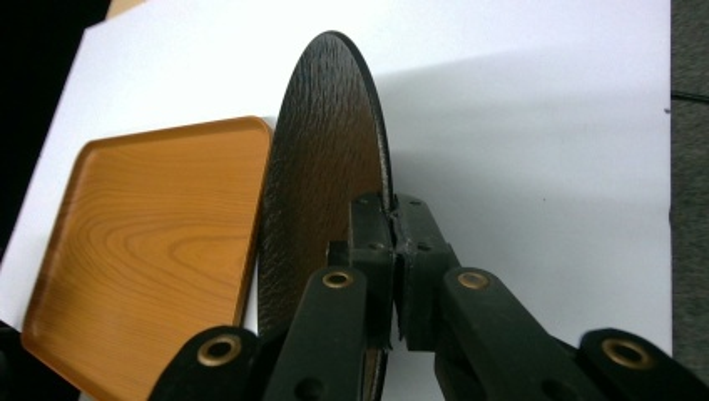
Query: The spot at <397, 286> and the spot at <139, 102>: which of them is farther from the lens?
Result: The spot at <139, 102>
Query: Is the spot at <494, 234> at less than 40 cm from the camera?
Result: Yes
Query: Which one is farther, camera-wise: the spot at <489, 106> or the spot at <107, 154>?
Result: The spot at <107, 154>
